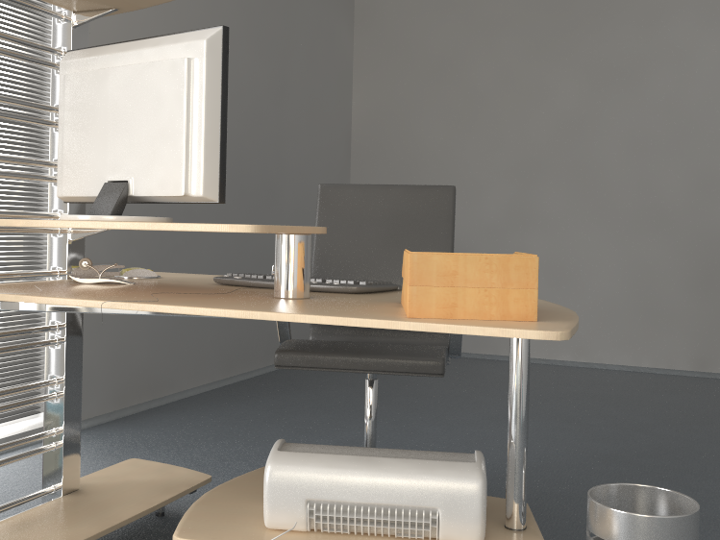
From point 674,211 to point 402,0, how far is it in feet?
7.98

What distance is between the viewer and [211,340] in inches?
183

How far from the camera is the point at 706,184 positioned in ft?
18.1

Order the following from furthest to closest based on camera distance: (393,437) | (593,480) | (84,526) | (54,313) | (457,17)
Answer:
(457,17)
(393,437)
(593,480)
(54,313)
(84,526)

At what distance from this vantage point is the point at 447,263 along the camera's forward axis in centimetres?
150

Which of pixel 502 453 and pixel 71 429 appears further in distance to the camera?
pixel 502 453

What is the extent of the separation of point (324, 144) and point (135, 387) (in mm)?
2526

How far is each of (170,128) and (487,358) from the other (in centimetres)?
454

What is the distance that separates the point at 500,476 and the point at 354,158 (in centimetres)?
365

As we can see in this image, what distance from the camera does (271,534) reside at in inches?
66.6

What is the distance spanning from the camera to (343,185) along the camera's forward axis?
9.83ft

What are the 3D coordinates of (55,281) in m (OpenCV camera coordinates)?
(-0.80, 0.03, 2.21)

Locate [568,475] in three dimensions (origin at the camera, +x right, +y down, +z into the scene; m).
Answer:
(0.77, 0.75, 3.20)

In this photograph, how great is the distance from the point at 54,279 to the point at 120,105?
668 mm

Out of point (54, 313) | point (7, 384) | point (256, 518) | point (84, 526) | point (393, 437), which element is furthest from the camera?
point (393, 437)

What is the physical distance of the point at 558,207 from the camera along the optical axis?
19.2 ft

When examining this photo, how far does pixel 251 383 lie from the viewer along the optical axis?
4.83m

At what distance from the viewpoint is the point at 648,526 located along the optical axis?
1618 millimetres

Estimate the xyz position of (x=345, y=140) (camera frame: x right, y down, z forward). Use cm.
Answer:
(-11, -96, 629)

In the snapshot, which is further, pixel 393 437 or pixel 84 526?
pixel 393 437

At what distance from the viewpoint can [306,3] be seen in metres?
5.57

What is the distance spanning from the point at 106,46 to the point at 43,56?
66.1 inches

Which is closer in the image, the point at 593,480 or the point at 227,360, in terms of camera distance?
the point at 593,480
